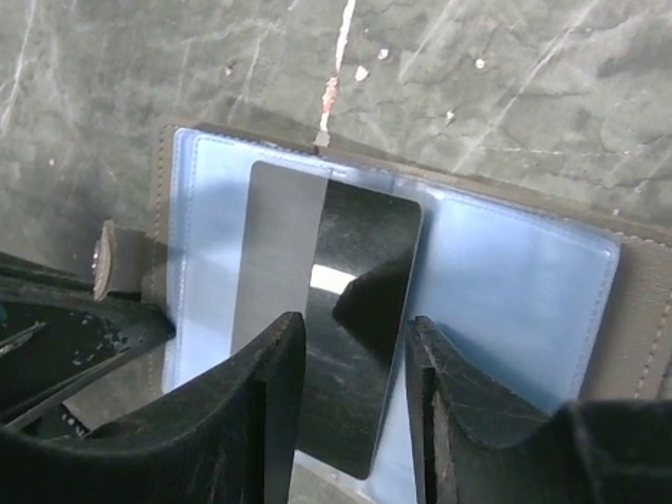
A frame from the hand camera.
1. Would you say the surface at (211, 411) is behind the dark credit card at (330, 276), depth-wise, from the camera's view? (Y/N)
N
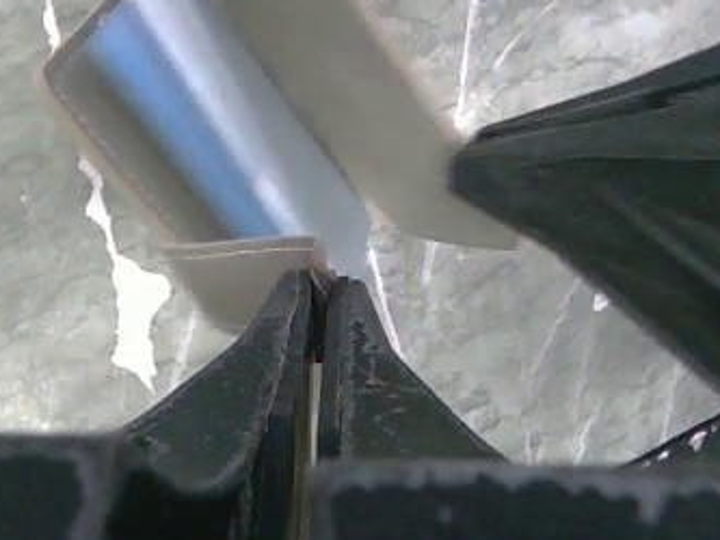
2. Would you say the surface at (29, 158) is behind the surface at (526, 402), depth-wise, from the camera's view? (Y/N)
N
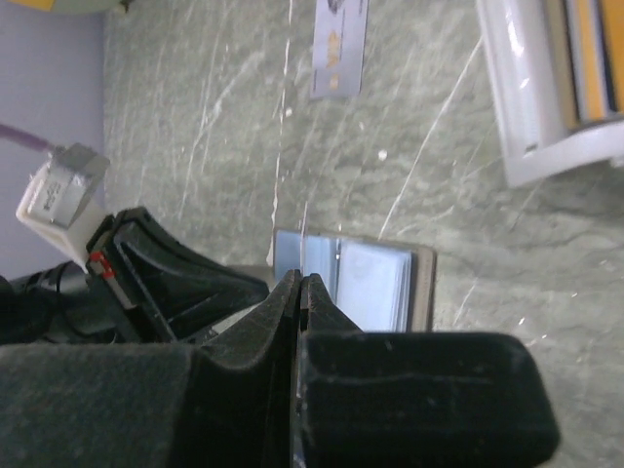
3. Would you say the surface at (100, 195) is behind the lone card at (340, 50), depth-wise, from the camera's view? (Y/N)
Y
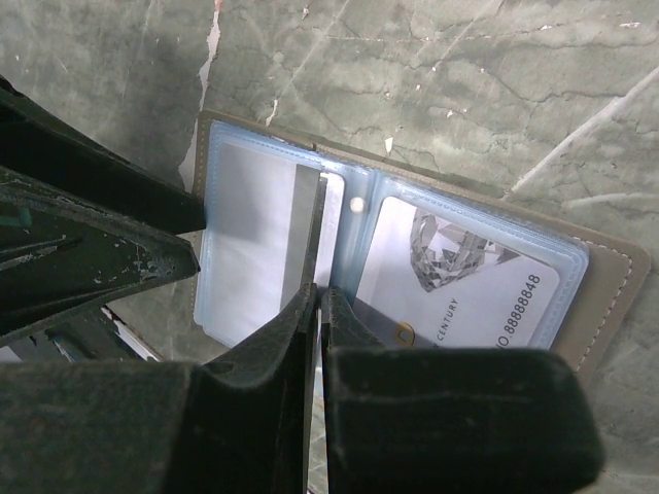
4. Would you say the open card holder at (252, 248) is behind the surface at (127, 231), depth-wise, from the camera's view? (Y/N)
Y
